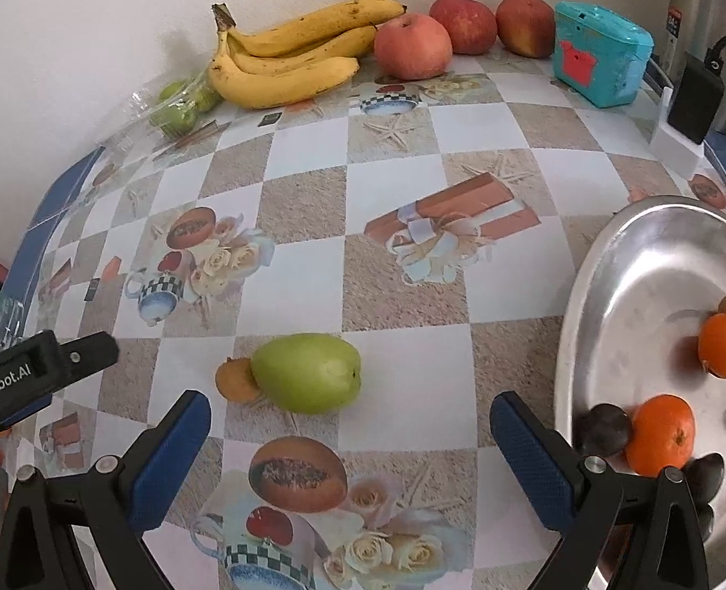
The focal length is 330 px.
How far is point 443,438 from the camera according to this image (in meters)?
0.14

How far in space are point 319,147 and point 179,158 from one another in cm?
17.2

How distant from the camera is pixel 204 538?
134 mm

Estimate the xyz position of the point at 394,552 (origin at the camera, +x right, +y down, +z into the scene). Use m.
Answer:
(0.016, 0.119, 0.119)

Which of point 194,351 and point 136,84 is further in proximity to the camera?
point 136,84

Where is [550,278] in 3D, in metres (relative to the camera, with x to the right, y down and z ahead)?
(0.102, -0.009, 0.160)

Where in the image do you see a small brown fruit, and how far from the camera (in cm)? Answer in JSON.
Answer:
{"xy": [236, 380], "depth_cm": 15.1}

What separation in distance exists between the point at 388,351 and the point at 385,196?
0.330 ft

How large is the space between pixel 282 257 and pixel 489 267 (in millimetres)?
124

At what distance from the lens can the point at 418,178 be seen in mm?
207

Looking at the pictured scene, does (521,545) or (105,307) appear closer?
(521,545)

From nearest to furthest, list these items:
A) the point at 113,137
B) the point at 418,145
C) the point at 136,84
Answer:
the point at 418,145 → the point at 113,137 → the point at 136,84

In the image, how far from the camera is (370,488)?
137mm

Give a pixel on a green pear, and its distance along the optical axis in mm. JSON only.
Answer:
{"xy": [308, 373], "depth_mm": 133}

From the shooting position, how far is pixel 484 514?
0.12 meters

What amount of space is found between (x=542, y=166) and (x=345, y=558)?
25.9 centimetres

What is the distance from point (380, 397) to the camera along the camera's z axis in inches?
6.13

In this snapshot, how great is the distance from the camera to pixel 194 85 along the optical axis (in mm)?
277

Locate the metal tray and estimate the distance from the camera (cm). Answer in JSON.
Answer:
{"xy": [620, 273], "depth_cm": 14.0}

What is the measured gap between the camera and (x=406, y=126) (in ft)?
0.76
